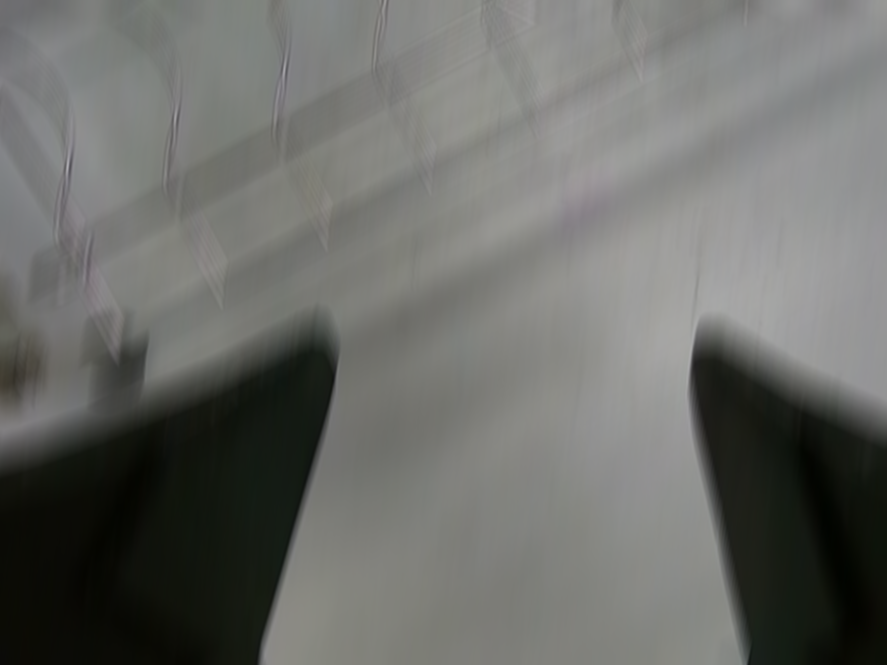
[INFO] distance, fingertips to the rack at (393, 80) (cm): 14.9
